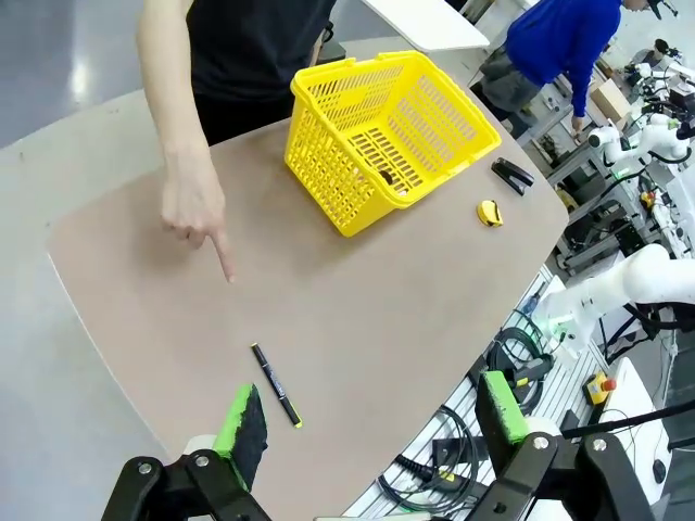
Q: Determine whether the spot at <418, 58> is located at a distance greater than 120 centimetres from the camera. Answer yes or no.
A: No
Q: Work out how far the spot at <85, 110> is from the camera's viewpoint.
A: About 149.9 centimetres
Q: From this vantage point, how far off is the spot at <609, 84>?
A: About 210.9 centimetres
Q: Tell me: the spot at <444, 318> or the spot at <189, 164>, which is nearer the camera?
A: The spot at <189, 164>
Q: I want to know how far the spot at <72, 291> is from the camera.
A: About 45.9 centimetres
Q: Report the point-to-point distance between the spot at <72, 291> and the spot at <418, 58>.
A: About 73.7 centimetres
Q: What's the depth of the spot at <389, 238> in this frame?
A: About 72.8 centimetres
Q: What's the straight distance from the spot at <444, 318> over to the spot at <189, 164>?
A: About 50.8 centimetres
